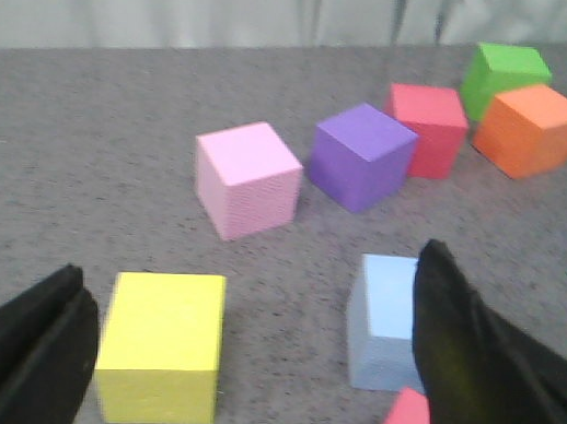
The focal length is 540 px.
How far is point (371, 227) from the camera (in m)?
0.435
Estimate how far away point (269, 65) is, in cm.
62.4
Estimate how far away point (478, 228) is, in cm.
44.3
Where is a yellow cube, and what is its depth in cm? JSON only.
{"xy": [155, 372], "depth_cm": 26.8}
